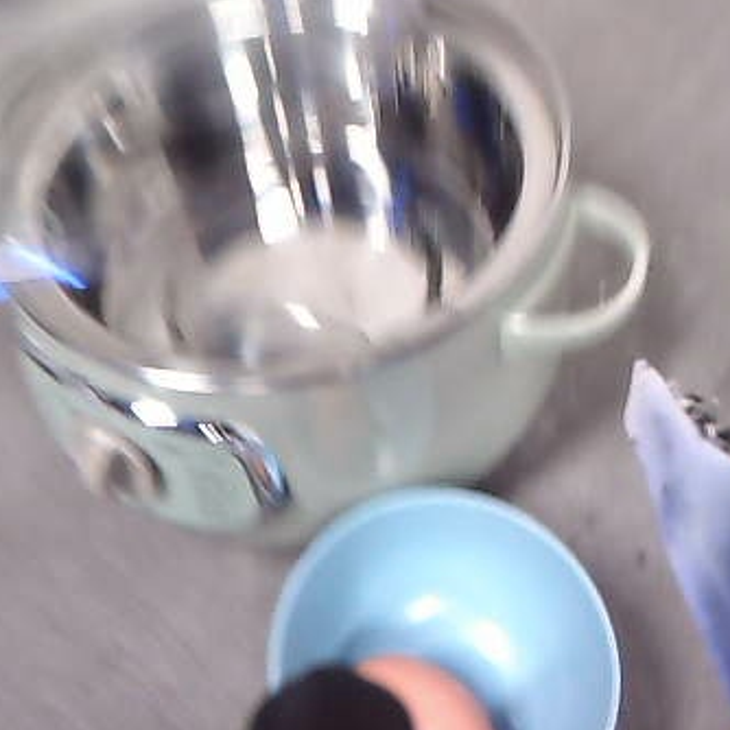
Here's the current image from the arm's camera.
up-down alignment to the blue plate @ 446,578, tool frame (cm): down: 19.9
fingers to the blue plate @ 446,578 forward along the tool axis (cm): 19.7
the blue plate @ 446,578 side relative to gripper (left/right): right
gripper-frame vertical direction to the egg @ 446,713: down
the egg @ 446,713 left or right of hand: right
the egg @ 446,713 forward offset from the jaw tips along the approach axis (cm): 11.6
